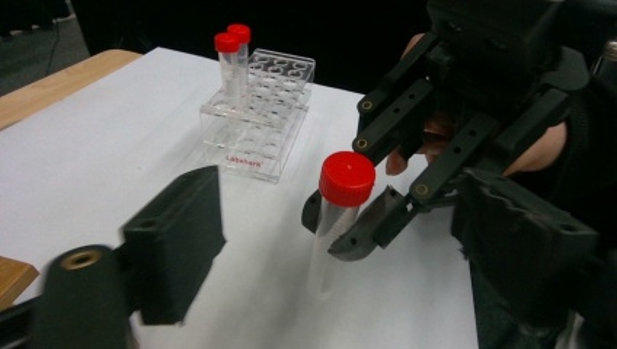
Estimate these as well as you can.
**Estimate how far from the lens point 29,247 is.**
24.7 centimeters

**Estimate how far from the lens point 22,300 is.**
21.8 centimeters

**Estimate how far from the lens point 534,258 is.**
6.5 centimeters

